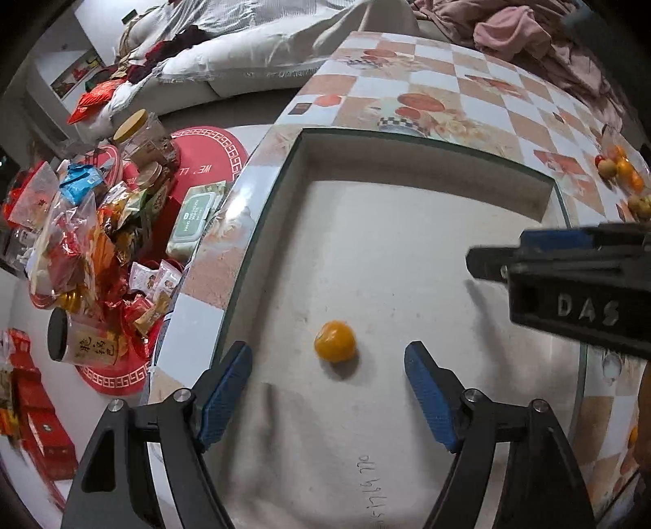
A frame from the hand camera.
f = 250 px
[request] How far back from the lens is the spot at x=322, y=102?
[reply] 23.0 cm
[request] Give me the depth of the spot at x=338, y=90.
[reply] 23.7 cm
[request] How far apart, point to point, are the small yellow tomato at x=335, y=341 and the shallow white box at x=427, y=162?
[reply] 14.4 cm
